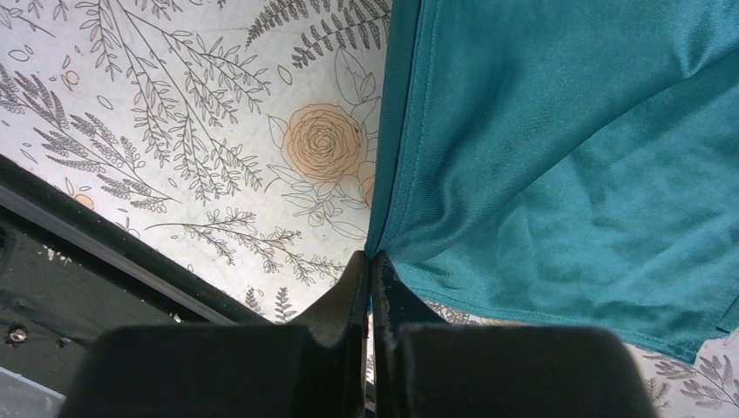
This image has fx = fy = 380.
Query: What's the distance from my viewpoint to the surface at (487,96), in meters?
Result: 0.167 m
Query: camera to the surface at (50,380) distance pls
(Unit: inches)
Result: 10.4 in
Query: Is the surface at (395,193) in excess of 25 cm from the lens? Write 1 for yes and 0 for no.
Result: 0
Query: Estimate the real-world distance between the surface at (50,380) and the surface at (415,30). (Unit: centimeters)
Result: 33.0 cm
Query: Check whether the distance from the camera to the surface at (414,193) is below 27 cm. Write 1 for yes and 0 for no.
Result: 1
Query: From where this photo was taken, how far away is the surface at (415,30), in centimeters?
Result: 15.7 cm
